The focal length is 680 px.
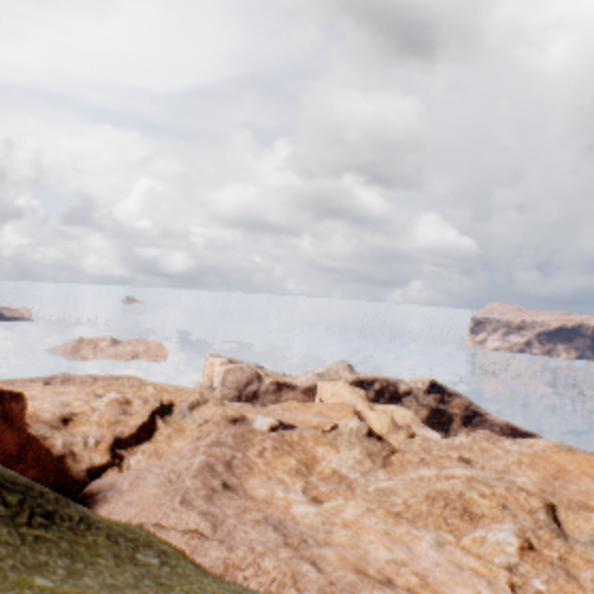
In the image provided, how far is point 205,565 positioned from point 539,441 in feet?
182

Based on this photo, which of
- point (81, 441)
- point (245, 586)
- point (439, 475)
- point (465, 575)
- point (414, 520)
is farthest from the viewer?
point (81, 441)

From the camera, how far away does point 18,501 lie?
94.2ft

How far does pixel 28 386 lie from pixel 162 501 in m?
39.4

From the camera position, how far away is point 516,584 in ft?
124

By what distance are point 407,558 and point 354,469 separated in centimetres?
1977

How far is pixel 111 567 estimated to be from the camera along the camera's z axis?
28554 mm

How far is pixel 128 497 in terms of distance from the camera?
49225 millimetres

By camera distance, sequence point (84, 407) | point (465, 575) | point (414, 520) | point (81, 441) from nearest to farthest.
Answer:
point (465, 575), point (414, 520), point (81, 441), point (84, 407)

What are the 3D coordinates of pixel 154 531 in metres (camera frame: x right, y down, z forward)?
(-8.36, 13.45, 40.53)

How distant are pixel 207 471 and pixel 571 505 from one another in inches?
1023

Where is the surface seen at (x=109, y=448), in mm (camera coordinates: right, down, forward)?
(-16422, 13100, 60014)

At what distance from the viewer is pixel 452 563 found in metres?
38.3

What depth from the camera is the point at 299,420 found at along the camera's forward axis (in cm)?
8139

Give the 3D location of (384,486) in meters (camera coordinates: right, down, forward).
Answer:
(6.26, 13.96, 52.55)

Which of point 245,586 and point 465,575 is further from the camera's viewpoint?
point 465,575

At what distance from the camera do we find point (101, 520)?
115 feet

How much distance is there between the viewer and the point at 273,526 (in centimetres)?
3940

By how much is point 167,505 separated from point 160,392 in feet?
112

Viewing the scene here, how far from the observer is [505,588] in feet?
120

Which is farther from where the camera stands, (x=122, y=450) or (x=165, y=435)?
(x=165, y=435)

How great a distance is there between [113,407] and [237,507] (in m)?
31.1
